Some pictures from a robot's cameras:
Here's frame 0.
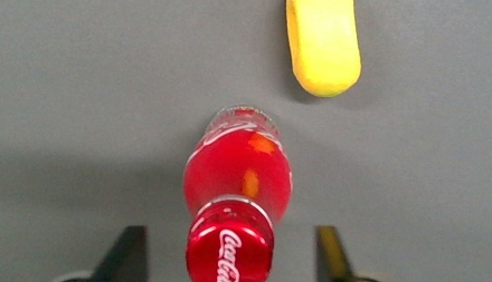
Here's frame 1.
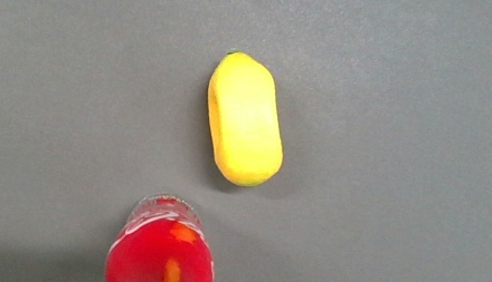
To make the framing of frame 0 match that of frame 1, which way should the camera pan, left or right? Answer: right
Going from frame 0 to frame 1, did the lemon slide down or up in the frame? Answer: down
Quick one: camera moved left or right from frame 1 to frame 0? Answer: left
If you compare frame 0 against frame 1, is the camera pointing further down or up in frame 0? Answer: down
